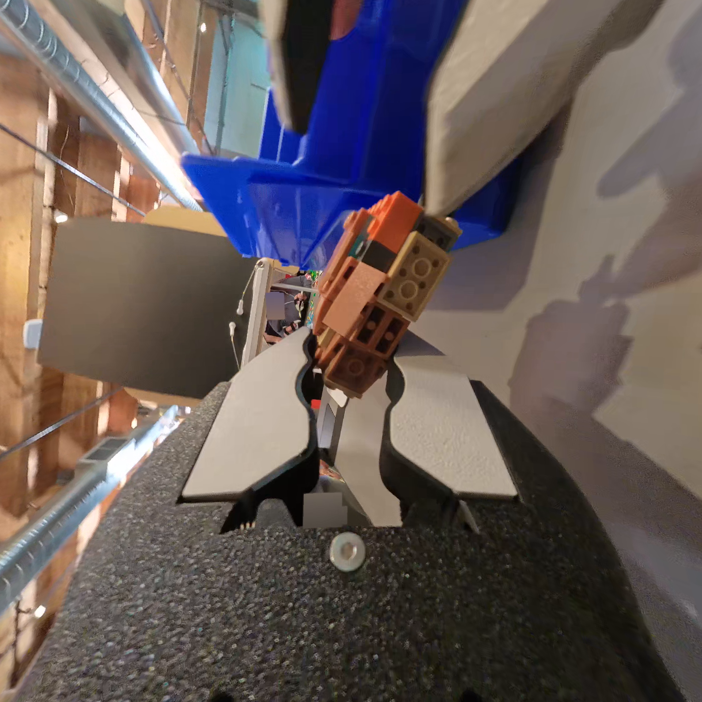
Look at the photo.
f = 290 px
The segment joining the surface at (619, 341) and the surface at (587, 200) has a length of 6.9 cm.
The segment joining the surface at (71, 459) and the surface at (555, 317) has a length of 572.8 cm.
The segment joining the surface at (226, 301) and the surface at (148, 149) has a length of 428.9 cm.
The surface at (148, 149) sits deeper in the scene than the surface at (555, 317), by 330.4 cm.
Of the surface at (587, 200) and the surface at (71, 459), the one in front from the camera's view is the surface at (587, 200).
